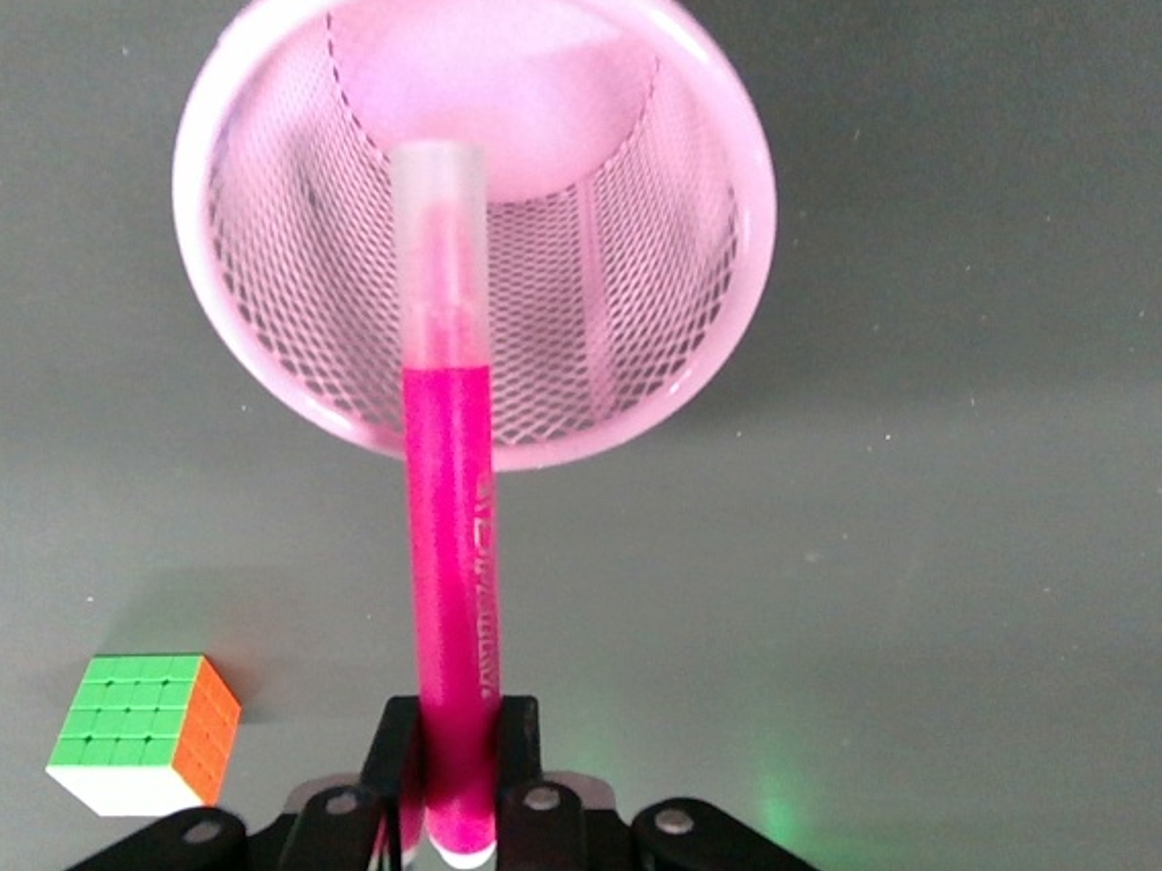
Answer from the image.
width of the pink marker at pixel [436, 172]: 14mm
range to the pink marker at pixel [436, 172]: 124mm
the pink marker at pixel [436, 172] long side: 128mm
